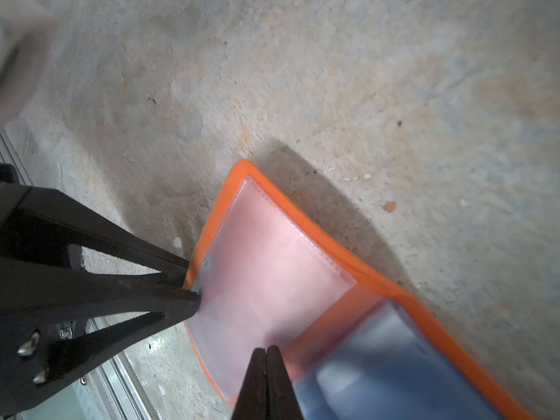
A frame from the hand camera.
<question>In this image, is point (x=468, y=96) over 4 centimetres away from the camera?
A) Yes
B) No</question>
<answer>A</answer>
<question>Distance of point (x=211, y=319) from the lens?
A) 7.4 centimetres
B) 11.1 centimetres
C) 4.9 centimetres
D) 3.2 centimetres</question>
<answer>B</answer>
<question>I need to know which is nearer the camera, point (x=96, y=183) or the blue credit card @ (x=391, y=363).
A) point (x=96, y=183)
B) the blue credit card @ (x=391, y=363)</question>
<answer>B</answer>
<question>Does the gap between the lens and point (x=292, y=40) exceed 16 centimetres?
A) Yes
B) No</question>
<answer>B</answer>
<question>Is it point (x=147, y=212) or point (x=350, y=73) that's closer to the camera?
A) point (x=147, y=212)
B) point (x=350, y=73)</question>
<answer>B</answer>
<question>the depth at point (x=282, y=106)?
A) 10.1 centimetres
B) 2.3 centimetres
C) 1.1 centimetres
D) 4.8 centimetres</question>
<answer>A</answer>
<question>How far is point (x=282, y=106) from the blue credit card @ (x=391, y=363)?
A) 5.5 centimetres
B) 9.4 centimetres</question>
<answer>B</answer>
